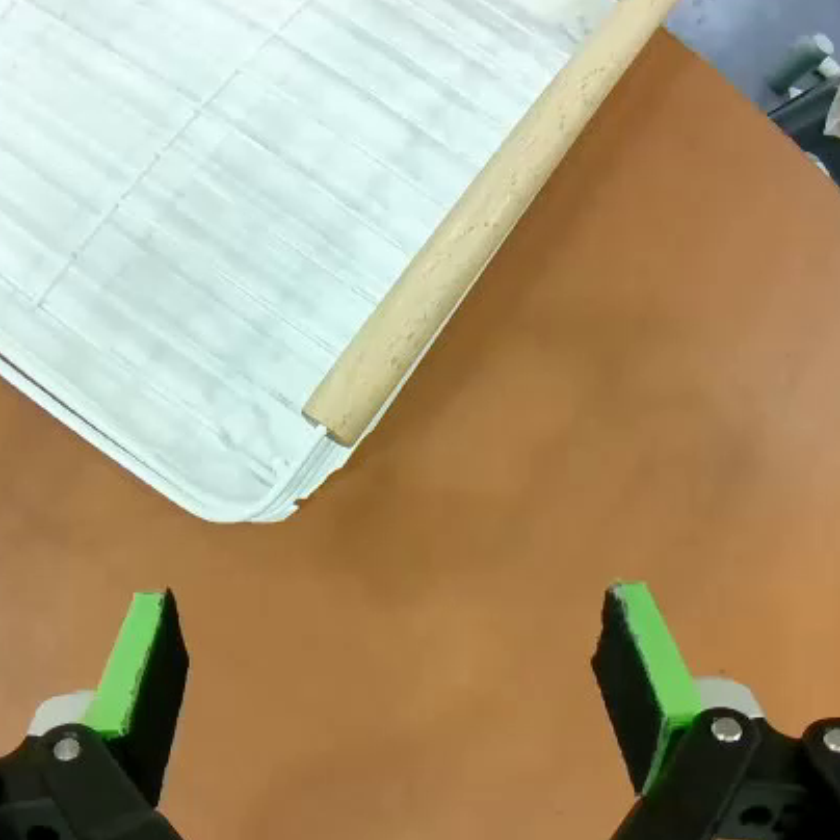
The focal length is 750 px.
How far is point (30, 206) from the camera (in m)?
0.285
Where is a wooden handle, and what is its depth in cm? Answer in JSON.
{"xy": [458, 250], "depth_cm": 16.6}
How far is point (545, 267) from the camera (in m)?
0.326
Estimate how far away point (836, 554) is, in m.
0.341
